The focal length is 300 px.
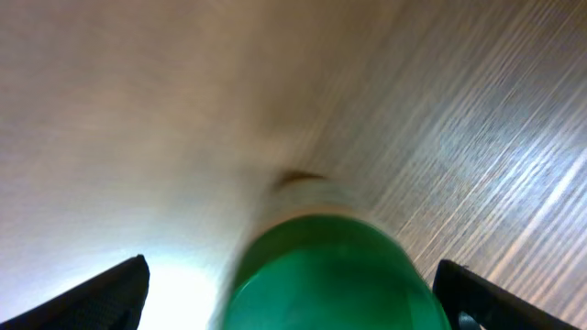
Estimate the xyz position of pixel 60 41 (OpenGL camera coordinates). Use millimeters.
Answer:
(-113, 60, -144)

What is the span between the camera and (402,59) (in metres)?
0.145

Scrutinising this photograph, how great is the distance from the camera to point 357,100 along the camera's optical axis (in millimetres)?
148

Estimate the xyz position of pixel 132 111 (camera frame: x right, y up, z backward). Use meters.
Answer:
(-0.080, 0.027, -0.150)

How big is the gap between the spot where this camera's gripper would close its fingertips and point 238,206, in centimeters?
6.9

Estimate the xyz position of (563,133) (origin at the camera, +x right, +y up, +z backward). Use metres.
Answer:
(0.139, 0.016, -0.150)

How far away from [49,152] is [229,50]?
0.108 meters

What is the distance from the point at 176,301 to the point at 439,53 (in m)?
0.190

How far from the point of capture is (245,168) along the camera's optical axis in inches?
6.06

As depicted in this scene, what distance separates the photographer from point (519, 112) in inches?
5.84

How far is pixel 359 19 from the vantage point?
14.2 centimetres

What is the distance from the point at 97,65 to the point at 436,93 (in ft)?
0.553

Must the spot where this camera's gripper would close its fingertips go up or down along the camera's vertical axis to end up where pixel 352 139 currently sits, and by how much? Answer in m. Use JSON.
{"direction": "up", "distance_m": 0.047}

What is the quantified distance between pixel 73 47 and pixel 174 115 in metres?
0.059

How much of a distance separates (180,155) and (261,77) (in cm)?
5.8

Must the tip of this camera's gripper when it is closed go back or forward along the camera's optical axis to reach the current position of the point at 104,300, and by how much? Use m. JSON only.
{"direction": "back", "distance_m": 0.022}

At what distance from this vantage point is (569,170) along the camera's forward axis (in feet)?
0.501

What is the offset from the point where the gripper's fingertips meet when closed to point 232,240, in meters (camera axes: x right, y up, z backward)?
(-0.031, -0.006, -0.065)

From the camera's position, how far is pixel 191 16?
14.2cm

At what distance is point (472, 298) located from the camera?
75 mm

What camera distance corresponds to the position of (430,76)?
146mm

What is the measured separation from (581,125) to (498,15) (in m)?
0.070
